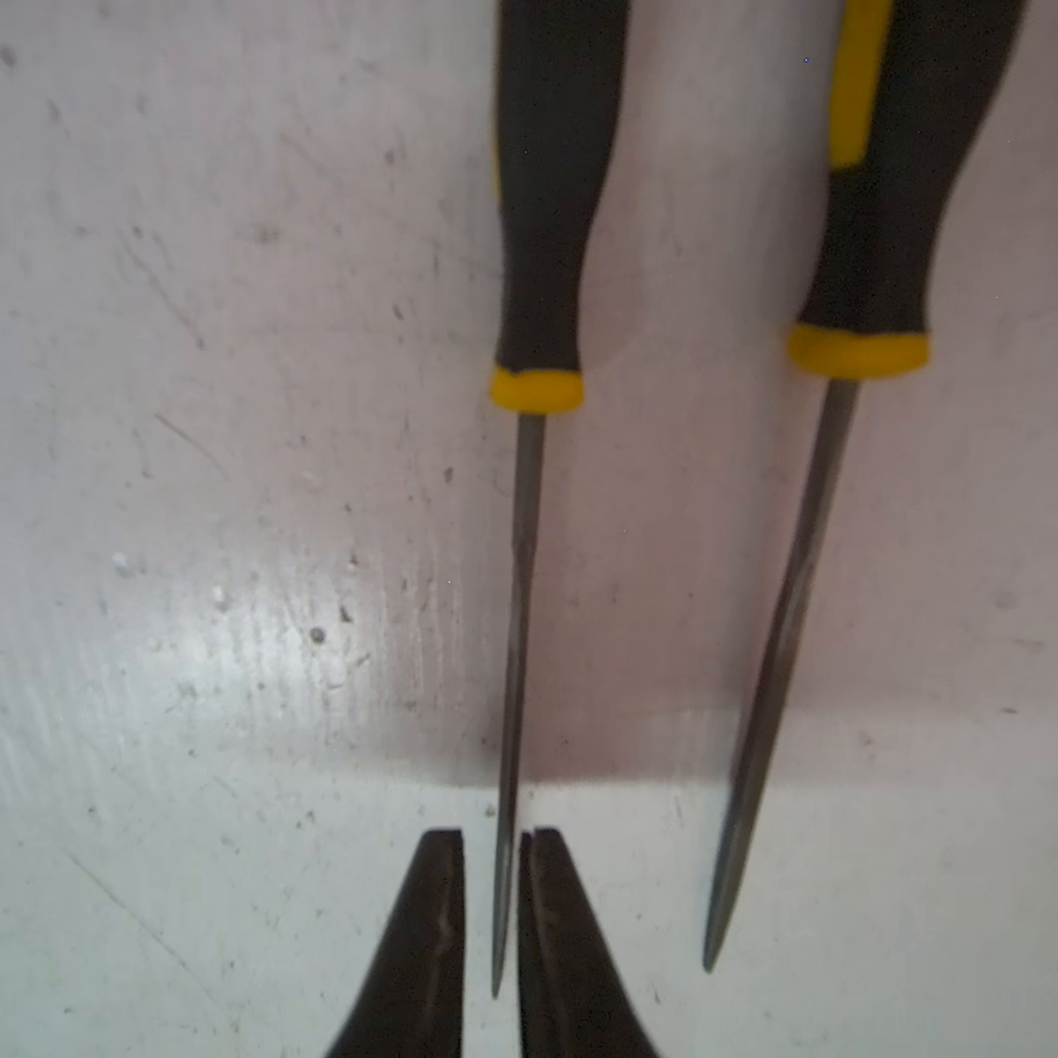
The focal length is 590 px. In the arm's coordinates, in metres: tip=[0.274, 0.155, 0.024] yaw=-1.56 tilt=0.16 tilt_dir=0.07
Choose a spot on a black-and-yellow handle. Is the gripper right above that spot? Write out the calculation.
Black-and-yellow handle: at (558, 38)
Spot straight below the gripper: (508, 792)
Gap right in the image ≈ 0.004 m
Gap up in the image ≈ 0.103 m
Image right, in the arm's axes = (cos(yaw), sin(yaw)) = (cos(-1.56), sin(-1.56)) = (0.011, -1.000)
Image up, in the arm's axes = (-sin(yaw), cos(yaw)) = (1.000, 0.011)
Move = gap right · image right + gap up · image up = 0.004 · (0.011, -1.000) + 0.103 · (1.000, 0.011) = (0.103, -0.003) m
New position = tip + move = (0.274, 0.155) + (0.103, -0.003) = (0.377, 0.152) m
Length of the move = √(0.103² + (-0.003)²) = 0.103 m
Lined up (within 0.02 m)? 0.103 ≥ 0.02, so no
